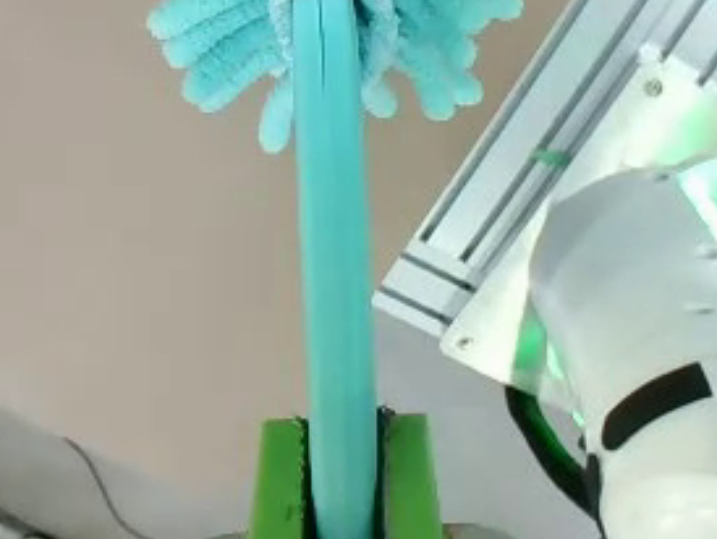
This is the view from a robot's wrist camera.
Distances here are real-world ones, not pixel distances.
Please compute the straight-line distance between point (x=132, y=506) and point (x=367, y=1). 1815 mm
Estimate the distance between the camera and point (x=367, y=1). 133 mm
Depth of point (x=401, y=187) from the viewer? 425 mm
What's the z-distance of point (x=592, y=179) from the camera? 564 mm
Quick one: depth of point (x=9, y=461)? 1780 mm
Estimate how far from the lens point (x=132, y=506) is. 1816 mm
